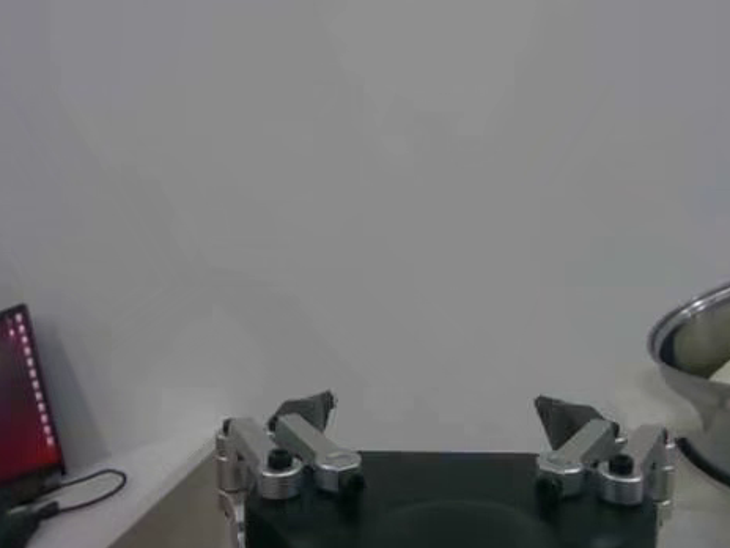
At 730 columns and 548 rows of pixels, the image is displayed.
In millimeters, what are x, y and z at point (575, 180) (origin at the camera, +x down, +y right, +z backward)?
(-112, 253, -600)

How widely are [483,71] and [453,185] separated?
0.139 meters

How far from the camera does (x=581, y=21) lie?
0.575 meters

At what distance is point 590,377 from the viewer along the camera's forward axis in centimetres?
62.6

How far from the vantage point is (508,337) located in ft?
2.121

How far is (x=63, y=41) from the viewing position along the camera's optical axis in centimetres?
75.9

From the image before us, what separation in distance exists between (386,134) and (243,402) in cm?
42.3

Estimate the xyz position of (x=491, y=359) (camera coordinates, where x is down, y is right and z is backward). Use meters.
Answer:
(0.111, 0.165, -0.656)

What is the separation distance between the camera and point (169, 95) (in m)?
0.729

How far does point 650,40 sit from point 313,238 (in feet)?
1.542

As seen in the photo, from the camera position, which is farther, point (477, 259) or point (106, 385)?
point (106, 385)

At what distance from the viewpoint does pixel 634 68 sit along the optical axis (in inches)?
22.24

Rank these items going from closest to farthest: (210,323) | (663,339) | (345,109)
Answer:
1. (663,339)
2. (345,109)
3. (210,323)

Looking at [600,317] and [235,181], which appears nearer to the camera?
[600,317]

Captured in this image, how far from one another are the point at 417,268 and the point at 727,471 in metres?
0.420

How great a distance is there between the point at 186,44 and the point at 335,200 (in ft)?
0.953

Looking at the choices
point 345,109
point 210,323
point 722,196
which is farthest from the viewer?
point 210,323

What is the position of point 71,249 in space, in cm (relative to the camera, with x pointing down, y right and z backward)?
(-3.5, -42.6, -79.8)

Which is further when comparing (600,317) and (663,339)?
(600,317)

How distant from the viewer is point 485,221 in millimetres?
635

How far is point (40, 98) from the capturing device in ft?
2.559

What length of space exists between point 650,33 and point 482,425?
0.516 metres

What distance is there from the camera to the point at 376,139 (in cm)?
66.0
